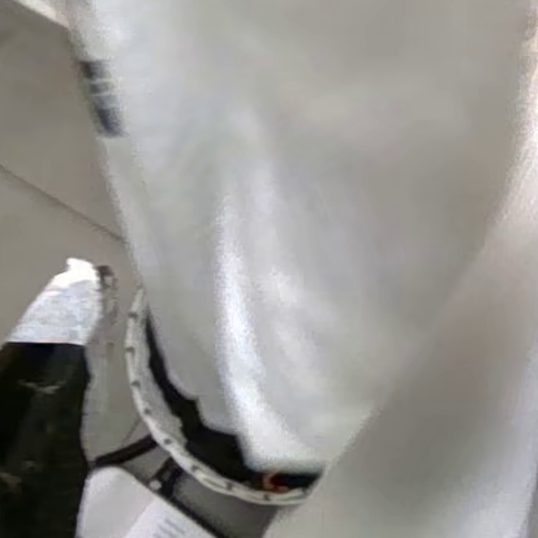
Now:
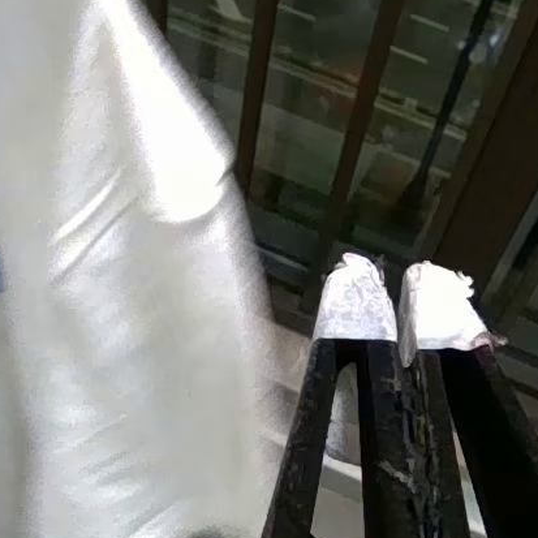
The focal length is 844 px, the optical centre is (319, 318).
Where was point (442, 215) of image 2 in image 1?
out of view
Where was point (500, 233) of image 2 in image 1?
out of view
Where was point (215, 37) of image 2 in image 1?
out of view
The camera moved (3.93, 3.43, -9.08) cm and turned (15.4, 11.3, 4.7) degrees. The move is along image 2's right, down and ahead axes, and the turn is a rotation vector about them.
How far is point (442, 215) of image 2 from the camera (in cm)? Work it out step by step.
Same point in image 1: out of view, so can't triangulate
Estimated depth ≈ 100.4 cm
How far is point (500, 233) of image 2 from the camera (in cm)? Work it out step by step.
Same point in image 1: out of view, so can't triangulate
Estimated depth ≈ 100.4 cm
